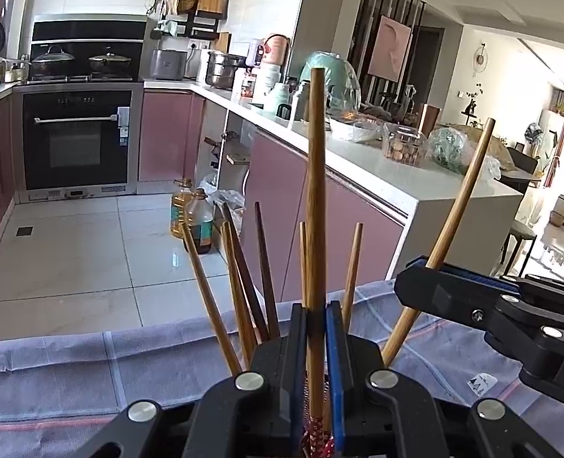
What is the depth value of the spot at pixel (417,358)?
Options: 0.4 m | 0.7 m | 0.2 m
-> 0.4 m
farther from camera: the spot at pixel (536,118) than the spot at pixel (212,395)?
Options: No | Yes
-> Yes
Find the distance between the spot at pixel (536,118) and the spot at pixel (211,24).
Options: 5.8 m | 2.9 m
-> 5.8 m
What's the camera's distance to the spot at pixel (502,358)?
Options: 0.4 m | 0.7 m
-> 0.4 m
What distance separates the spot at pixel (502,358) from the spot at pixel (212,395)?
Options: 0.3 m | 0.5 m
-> 0.5 m
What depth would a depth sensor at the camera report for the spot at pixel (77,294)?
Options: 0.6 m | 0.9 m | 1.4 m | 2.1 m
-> 1.4 m
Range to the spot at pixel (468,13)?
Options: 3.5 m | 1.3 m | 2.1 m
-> 3.5 m
